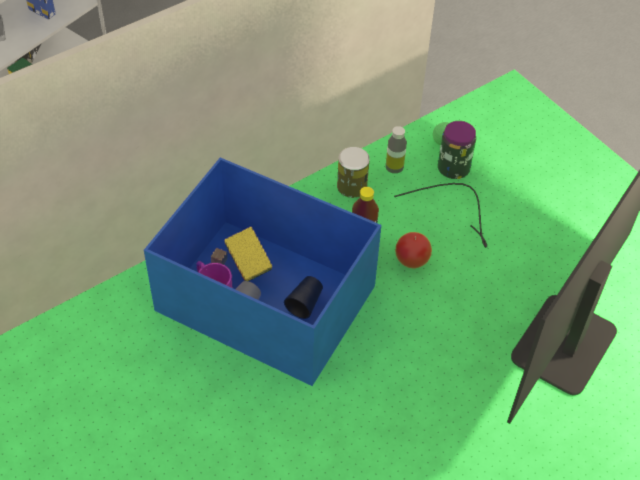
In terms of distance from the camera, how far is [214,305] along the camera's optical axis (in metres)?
2.16

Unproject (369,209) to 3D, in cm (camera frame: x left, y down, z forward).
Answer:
(-11.0, -6.8, 230.6)

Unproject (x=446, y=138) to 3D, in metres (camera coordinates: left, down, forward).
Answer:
(-0.304, -0.244, 2.491)

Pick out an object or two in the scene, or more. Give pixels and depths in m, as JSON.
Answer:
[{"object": "bottle", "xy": [396, 151], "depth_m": 2.522}, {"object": "jar", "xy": [457, 149], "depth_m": 2.486}]

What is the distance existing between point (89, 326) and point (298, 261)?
49.3 centimetres

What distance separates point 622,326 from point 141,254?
1.37 metres

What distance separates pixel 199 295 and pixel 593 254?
2.619 feet

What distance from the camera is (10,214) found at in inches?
100.36

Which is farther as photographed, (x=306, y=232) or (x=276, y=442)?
(x=306, y=232)

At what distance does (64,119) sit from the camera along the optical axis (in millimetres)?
2447

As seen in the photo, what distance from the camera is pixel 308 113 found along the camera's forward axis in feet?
9.87

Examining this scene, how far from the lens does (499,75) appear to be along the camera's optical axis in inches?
155.62

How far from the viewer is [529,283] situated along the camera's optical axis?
2.38 meters

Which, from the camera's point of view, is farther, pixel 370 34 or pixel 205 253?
pixel 370 34

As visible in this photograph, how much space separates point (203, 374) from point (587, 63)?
7.900 feet

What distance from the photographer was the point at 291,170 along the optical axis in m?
3.15

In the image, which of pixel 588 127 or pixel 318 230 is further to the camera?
pixel 588 127

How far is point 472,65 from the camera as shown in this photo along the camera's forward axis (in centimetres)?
398.5
